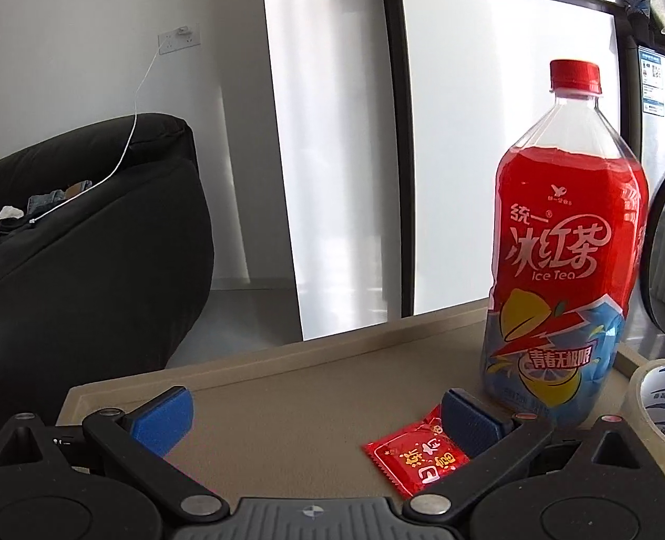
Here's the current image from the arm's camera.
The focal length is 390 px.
1. Please compare the spot at (561, 115) and the spot at (480, 62) and say which is nearer to the camera.
Options: the spot at (561, 115) | the spot at (480, 62)
the spot at (561, 115)
2. Please compare the spot at (239, 208) and the spot at (351, 112) and say which is nearer to the camera.
Options: the spot at (239, 208) | the spot at (351, 112)
the spot at (351, 112)
3. Please compare the spot at (402, 454) and the spot at (145, 423) and say which is nearer to the camera.
Options: the spot at (402, 454) | the spot at (145, 423)
the spot at (145, 423)
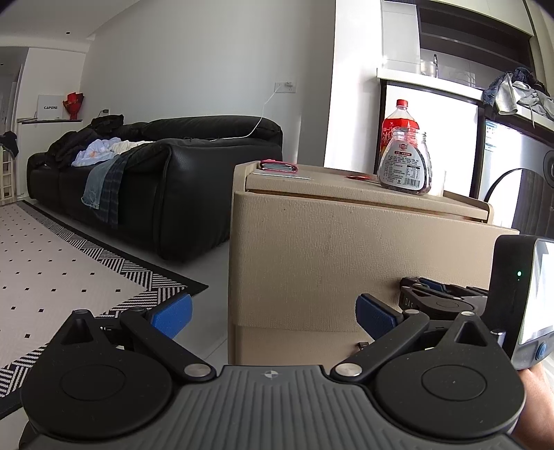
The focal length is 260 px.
4. Please compare the spot at (370, 55) and the spot at (154, 78) and say which is nearer to the camera.
Options: the spot at (370, 55) | the spot at (154, 78)
the spot at (370, 55)
5. Please compare the spot at (220, 212) and the spot at (125, 108) and say which is nearer to the camera.
Options: the spot at (125, 108) | the spot at (220, 212)
the spot at (220, 212)
6. Please compare the spot at (153, 128) and the spot at (238, 144) and say which is nearer to the camera.
Options: the spot at (238, 144) | the spot at (153, 128)
the spot at (238, 144)
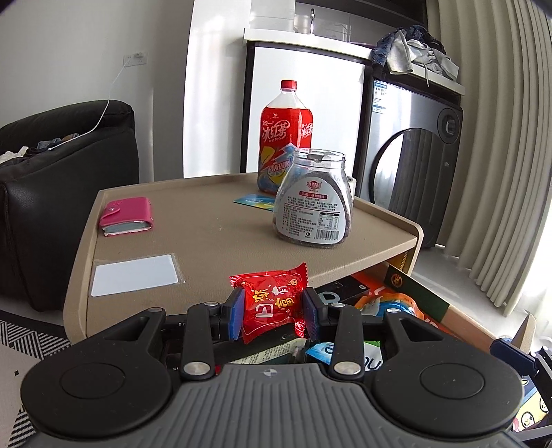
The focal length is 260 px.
7. Please compare the spot at (285, 121) and the spot at (447, 249) and say which is nearer to the camera.
Options: the spot at (285, 121) | the spot at (447, 249)
the spot at (285, 121)
8. Please compare the spot at (350, 24) and the spot at (360, 179) and say which is nearer to the camera.
Options: the spot at (360, 179) | the spot at (350, 24)
the spot at (360, 179)
9. Please compare the spot at (119, 329) and the spot at (145, 87) and say which is nearer to the camera.
Options: the spot at (119, 329) | the spot at (145, 87)
the spot at (119, 329)
